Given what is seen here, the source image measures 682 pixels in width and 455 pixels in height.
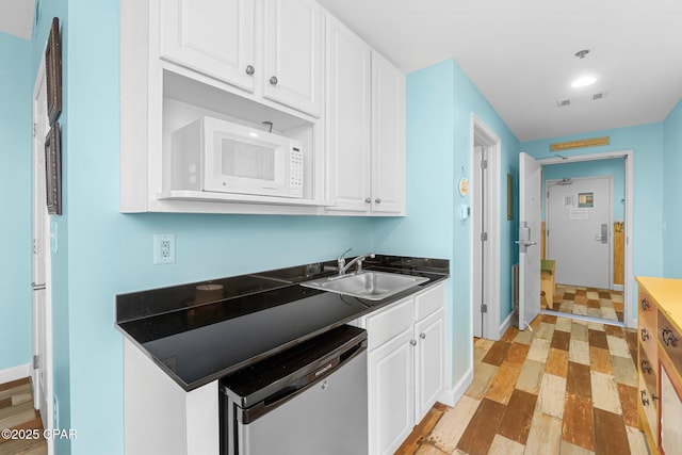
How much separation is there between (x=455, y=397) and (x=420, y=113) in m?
2.08

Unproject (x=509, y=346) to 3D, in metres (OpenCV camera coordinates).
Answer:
(1.69, 1.20, 3.09)

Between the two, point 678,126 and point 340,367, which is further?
point 678,126

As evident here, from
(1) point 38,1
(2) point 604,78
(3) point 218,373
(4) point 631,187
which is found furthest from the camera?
(4) point 631,187

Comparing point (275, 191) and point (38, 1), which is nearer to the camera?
point (275, 191)

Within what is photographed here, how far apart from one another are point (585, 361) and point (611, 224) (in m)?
3.53

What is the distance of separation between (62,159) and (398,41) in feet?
6.21

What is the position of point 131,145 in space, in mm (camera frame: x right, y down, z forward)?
(-782, -307, 1152)

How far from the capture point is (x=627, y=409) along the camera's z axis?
2076 mm

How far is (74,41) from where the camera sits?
1109 millimetres

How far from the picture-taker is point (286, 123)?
5.41 ft

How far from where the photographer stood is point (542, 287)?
171 inches

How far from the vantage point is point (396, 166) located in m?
2.31

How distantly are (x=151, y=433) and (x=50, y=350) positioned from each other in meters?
0.78

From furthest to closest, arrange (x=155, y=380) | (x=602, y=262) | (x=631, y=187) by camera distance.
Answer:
(x=602, y=262) → (x=631, y=187) → (x=155, y=380)

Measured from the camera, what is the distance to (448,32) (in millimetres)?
1896

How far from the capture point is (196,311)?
1.38 meters

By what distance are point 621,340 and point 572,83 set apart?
2.67 m

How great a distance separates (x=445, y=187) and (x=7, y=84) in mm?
3270

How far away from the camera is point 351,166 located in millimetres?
1859

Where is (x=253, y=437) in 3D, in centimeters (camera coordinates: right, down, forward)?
(-24, 58, 85)

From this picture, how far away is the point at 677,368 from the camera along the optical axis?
1254 millimetres

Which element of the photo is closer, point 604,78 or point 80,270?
point 80,270
